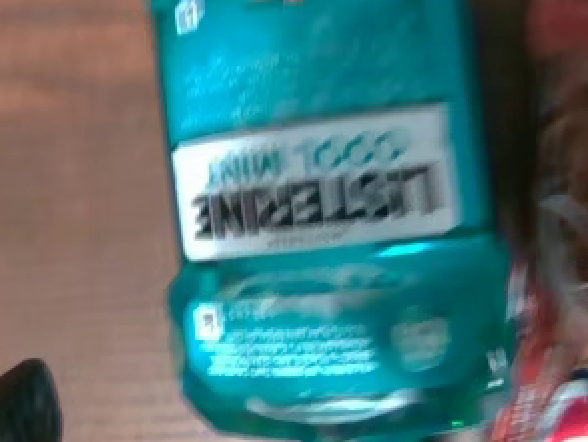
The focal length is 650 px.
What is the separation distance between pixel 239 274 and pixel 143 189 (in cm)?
5.9

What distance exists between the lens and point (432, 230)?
0.119 meters

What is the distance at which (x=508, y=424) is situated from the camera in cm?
13.6

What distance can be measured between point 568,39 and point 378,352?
73mm

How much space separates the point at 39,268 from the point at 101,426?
47 millimetres

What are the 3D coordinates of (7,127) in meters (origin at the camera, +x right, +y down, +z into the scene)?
(-0.083, -0.027, 0.187)

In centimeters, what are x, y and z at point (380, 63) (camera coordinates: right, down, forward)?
(1.6, -3.0, 12.1)

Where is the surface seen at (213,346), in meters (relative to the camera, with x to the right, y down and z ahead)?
(-0.016, 0.024, 0.131)

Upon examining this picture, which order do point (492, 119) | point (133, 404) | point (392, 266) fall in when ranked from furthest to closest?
point (133, 404)
point (492, 119)
point (392, 266)

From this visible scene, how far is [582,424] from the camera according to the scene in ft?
0.406

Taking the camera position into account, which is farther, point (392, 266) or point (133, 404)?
point (133, 404)

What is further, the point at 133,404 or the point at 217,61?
the point at 133,404

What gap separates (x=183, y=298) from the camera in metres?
0.136

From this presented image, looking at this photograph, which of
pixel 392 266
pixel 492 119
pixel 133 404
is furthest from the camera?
pixel 133 404

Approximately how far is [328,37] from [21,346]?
0.423 feet

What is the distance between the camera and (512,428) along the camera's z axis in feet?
0.444

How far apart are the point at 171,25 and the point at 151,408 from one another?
0.335 feet

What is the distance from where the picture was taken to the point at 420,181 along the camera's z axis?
0.392ft

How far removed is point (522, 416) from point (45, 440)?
0.294ft

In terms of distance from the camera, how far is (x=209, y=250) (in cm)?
13.2

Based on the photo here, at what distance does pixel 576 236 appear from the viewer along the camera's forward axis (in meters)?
0.122

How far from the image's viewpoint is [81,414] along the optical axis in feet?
0.608

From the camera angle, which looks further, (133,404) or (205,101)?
(133,404)
